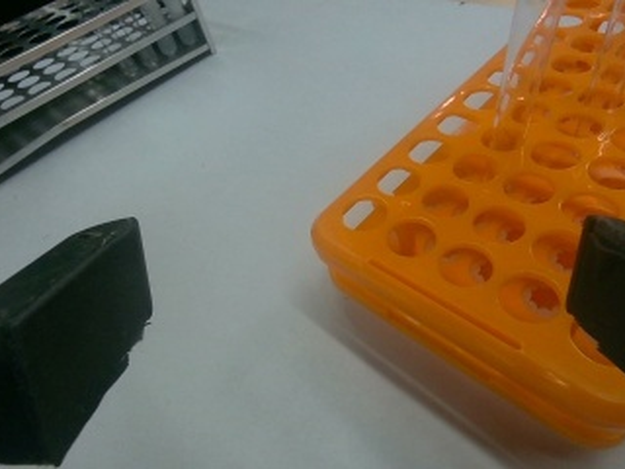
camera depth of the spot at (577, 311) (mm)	80
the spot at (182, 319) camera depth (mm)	216
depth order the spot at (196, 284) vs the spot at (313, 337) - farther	spot at (196, 284)
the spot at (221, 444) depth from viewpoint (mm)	169
